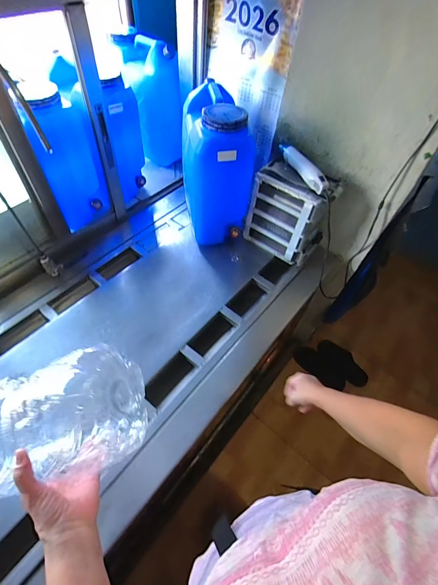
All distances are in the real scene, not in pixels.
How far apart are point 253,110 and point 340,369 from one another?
1.309m

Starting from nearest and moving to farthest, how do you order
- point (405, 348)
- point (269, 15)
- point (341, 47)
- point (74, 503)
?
point (74, 503) < point (341, 47) < point (269, 15) < point (405, 348)

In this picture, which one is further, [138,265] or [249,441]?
[249,441]

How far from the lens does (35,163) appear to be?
0.806 metres

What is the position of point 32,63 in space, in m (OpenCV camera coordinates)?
(-0.611, -0.748, 0.983)

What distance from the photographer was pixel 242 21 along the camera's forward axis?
0.897m

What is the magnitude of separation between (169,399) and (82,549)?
43.5cm

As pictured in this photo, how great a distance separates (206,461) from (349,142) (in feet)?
4.320

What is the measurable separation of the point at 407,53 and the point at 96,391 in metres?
0.912

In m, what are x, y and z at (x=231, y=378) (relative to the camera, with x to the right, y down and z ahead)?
(0.035, 0.240, 0.841)

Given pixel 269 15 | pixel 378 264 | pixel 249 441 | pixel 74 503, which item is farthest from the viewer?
pixel 249 441

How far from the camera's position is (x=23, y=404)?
383 millimetres

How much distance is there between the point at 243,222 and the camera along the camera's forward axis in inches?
43.69

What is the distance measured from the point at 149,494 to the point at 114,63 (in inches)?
58.54

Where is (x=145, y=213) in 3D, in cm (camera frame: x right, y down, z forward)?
(-30.1, -32.5, 123.8)

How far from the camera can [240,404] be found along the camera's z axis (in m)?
1.450

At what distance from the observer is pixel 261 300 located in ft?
3.327

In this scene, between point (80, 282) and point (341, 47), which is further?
point (80, 282)

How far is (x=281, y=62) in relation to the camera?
885 mm

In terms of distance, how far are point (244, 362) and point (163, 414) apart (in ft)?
0.862

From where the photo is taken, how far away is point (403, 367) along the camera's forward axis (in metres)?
1.749

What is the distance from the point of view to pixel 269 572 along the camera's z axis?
252mm

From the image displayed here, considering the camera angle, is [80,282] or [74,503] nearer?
[74,503]
